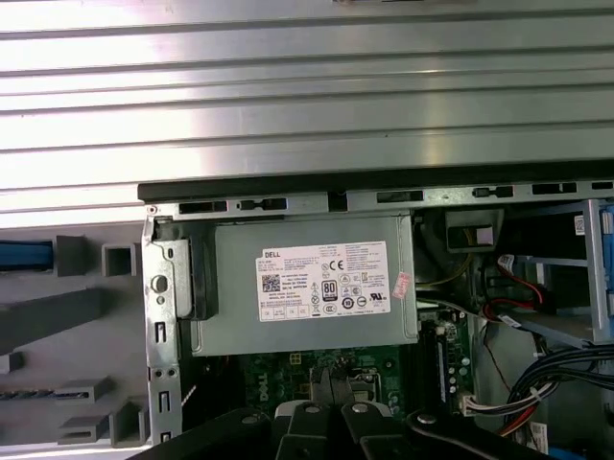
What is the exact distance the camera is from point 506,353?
36.9 centimetres

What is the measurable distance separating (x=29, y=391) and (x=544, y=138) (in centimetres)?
56.5

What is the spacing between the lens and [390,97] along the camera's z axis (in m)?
0.387

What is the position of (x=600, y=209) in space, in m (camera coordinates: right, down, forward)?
(0.175, -0.015, 0.224)

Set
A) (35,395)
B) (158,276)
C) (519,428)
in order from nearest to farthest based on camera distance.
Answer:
(158,276)
(519,428)
(35,395)

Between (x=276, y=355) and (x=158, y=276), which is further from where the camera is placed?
(x=276, y=355)

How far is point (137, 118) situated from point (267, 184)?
0.241m

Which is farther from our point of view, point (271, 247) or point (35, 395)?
point (35, 395)

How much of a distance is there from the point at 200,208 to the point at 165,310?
0.195 feet

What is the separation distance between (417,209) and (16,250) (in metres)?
0.300

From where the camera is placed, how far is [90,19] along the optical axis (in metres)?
0.382

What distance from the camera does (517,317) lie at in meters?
0.297

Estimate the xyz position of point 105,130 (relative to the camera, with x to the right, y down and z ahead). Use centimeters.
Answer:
(-20.2, -10.5, 38.0)

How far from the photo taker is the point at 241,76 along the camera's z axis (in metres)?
0.384

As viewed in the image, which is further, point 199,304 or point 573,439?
point 573,439

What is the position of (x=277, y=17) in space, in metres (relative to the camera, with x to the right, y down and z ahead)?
(-0.029, -0.222, 0.385)

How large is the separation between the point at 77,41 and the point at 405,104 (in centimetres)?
34.0

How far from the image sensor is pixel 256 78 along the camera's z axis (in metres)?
0.384

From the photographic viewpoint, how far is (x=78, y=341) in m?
0.366

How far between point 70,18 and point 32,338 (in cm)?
31.8

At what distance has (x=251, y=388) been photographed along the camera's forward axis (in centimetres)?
35.9

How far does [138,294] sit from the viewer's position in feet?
1.217

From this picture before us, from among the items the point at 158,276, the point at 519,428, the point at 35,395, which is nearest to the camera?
the point at 158,276
